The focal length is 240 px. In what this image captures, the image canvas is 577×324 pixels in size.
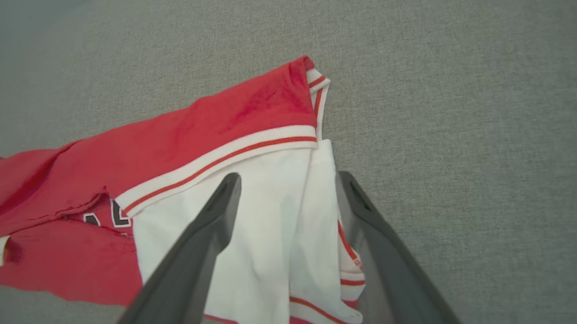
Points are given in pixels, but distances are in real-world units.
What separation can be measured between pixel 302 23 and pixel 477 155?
17.0 centimetres

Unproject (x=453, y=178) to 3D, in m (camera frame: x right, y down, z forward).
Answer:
(0.107, 0.011, 0.158)

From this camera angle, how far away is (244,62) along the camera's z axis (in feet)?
0.703

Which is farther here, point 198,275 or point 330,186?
point 330,186

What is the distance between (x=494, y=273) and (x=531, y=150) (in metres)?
0.081

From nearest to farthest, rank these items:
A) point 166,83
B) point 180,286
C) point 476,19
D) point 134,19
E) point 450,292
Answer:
point 180,286 < point 450,292 < point 476,19 < point 166,83 < point 134,19

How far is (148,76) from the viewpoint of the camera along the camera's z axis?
0.781 ft

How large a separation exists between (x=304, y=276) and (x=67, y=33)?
1.460 feet

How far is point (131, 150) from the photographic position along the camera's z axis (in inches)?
8.10

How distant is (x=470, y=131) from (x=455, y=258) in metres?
0.083

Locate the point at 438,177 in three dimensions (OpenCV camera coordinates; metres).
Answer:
(0.098, 0.010, 0.160)

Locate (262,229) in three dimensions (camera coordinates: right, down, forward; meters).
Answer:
(-0.018, 0.045, 0.162)

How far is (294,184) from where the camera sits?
16.2cm

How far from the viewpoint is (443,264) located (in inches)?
5.96

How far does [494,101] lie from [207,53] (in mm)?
235

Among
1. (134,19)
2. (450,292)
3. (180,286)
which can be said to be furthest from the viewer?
(134,19)

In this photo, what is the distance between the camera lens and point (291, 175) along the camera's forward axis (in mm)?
164

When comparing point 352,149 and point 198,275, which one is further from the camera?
point 352,149

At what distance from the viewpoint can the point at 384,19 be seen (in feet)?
0.638

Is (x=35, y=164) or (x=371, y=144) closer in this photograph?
(x=371, y=144)

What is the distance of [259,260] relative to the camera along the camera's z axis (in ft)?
0.522

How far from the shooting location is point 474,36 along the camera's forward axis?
0.176m

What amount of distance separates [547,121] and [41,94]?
0.507 meters
